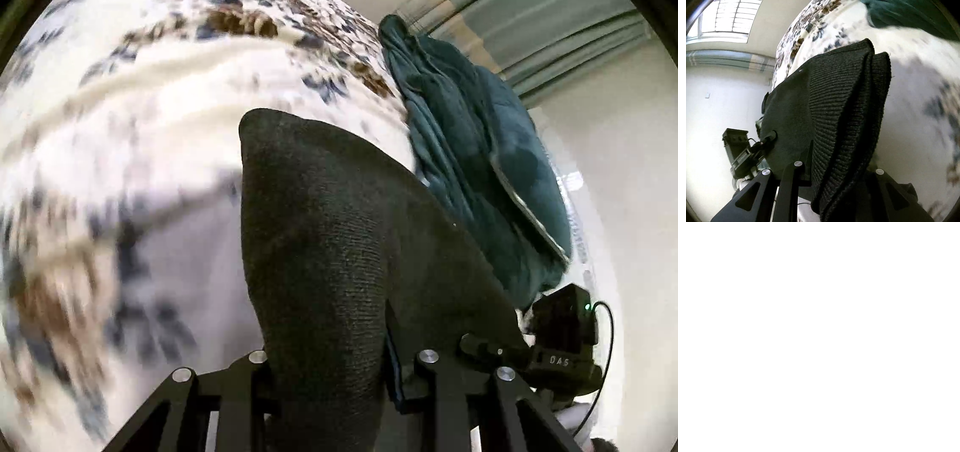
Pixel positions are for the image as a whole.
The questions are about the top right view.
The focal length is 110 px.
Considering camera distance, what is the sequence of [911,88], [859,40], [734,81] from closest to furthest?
[911,88], [859,40], [734,81]

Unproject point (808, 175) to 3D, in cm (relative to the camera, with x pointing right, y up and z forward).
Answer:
(-1.1, -4.6, 7.1)

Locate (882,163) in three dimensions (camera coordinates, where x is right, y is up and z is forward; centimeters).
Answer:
(10.7, -8.4, 15.3)

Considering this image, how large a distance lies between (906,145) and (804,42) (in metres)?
0.506

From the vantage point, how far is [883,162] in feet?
0.497

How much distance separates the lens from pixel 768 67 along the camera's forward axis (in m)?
1.548

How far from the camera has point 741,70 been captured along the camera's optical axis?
4.819 feet

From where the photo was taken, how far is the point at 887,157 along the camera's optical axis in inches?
5.83

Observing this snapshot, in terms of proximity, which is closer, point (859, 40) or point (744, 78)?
point (859, 40)

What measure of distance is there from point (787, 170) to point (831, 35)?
364 millimetres

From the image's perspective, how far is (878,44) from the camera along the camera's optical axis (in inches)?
6.43

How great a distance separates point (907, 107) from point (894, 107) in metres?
0.025

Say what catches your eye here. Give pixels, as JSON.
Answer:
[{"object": "teal blanket", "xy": [908, 15]}, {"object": "grey-green curtain band", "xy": [723, 58]}, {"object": "gridded window", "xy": [728, 17]}, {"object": "bedspread", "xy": [917, 95]}]

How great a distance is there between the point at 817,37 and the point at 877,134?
0.409 metres

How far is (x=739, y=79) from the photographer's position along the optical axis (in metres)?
1.454

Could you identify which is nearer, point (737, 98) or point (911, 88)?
point (911, 88)

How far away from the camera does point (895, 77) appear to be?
145mm

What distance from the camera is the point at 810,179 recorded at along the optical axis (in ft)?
0.226
